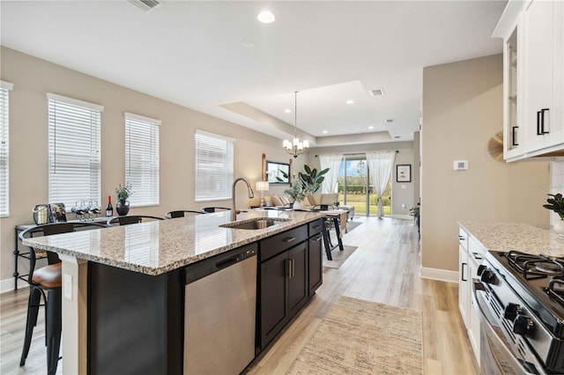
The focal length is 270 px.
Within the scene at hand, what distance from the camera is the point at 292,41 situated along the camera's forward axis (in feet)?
9.52

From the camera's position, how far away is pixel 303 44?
2951mm

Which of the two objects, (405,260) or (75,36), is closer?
(75,36)

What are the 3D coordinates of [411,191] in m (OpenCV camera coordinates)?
(4.64, 0.14, 9.59)

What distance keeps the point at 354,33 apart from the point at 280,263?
7.77 feet

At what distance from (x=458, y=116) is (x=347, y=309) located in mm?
2695

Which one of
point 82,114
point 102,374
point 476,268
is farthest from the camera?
point 82,114

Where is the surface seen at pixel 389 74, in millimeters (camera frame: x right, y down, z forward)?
(1500, -1586, 3766)

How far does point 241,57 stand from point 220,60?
0.93ft

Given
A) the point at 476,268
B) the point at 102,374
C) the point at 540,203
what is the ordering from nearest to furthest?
1. the point at 102,374
2. the point at 476,268
3. the point at 540,203

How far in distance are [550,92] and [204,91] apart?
13.7ft

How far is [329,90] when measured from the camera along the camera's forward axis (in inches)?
204

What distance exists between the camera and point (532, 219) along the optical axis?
3047 mm

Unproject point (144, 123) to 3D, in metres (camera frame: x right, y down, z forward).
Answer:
(-2.34, -1.09, 4.58)

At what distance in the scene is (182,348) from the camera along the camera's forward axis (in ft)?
4.05

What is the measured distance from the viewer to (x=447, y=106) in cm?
340

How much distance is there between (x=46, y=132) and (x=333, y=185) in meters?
9.00

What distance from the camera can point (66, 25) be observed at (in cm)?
262

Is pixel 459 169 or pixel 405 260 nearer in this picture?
pixel 459 169

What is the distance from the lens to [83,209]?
11.9 feet

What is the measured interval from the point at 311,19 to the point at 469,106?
88.1 inches

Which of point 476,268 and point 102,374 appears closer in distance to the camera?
point 102,374

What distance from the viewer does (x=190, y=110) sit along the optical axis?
5457 mm
